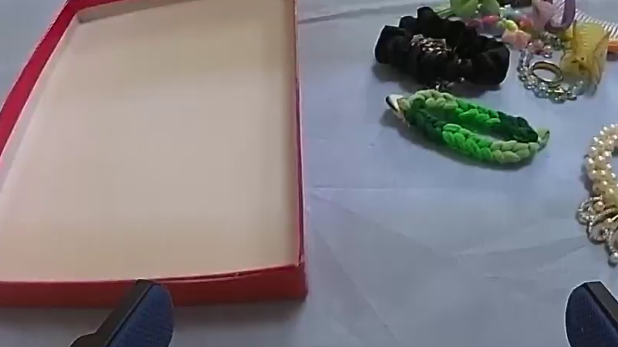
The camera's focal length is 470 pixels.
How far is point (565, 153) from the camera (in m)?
0.253
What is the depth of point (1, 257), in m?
0.204
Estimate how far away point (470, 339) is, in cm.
18.4
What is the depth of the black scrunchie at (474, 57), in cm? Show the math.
Physical size ≈ 8.1 cm
Edges: (387, 26), (500, 83)
Apparent size = √((500 - 387)² + (83 - 26)²) = 127 px
Depth = focal length · physical size / apparent size = 470 · 8.1 / 127 = 30.0 cm
